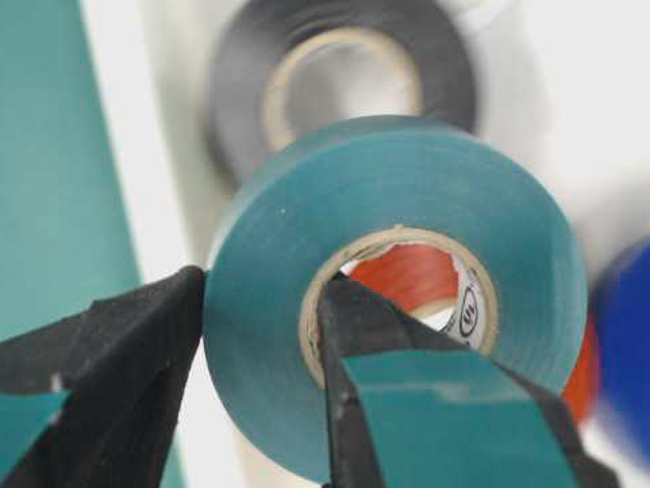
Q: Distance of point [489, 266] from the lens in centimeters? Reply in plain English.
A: Around 13.6 centimeters.
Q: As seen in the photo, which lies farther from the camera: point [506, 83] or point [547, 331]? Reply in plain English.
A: Point [506, 83] sits farther back.
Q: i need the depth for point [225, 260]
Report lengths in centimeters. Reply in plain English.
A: Close to 13.1 centimeters.
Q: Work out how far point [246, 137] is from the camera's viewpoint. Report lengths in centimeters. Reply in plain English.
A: Looks like 22.5 centimeters.
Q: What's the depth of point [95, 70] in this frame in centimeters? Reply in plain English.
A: The depth is 25.3 centimeters.
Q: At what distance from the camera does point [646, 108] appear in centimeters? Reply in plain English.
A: That's 25.5 centimeters.
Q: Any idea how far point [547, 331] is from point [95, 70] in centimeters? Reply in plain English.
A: Looks like 16.5 centimeters.
